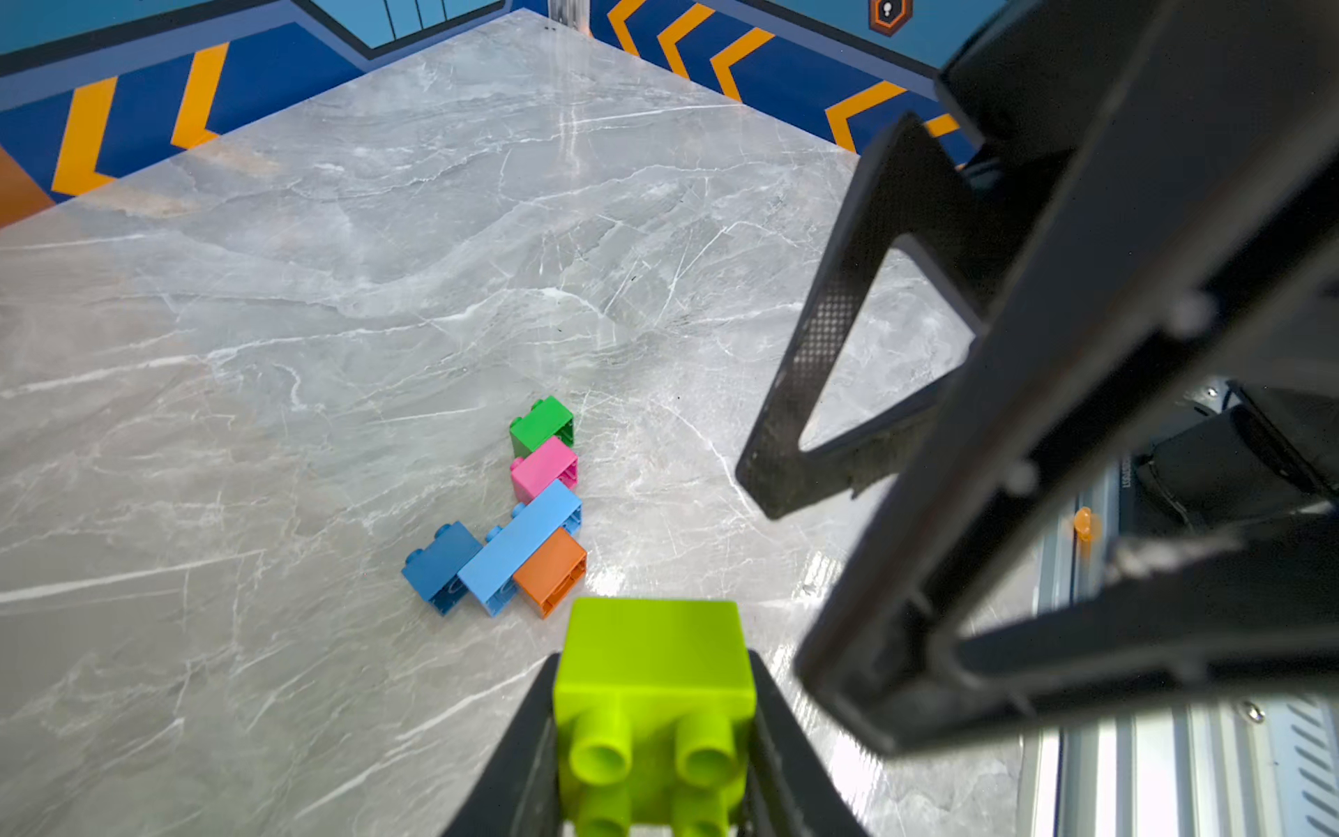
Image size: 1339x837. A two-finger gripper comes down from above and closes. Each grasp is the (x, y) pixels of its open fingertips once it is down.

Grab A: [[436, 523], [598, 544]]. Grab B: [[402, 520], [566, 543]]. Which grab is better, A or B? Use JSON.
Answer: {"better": "A", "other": "finger_hits_object"}

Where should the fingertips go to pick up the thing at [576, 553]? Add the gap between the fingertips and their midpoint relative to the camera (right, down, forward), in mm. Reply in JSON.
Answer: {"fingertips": [[490, 497], [610, 568]], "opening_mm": 76, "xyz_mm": [-58, 62, 258]}

